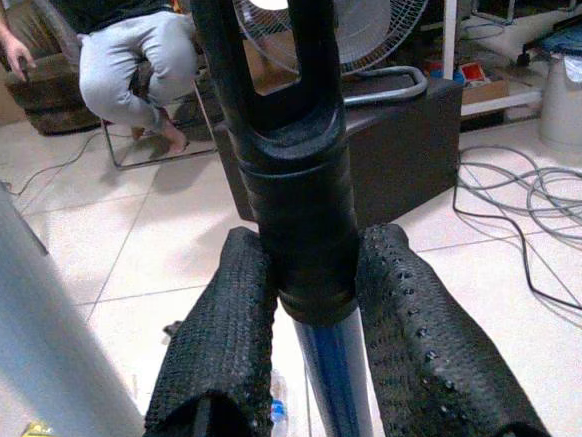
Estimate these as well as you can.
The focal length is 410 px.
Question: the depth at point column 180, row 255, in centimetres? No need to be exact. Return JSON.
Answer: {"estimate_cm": 110}

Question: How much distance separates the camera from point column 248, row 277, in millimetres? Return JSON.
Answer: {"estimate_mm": 80}

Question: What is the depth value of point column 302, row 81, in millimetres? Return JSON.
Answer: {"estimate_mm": 77}

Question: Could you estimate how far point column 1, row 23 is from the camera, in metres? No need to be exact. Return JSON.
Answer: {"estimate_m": 1.27}

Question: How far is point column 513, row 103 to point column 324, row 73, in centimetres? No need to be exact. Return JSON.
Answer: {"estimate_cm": 138}

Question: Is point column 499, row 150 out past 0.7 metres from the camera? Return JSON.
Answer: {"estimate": true}

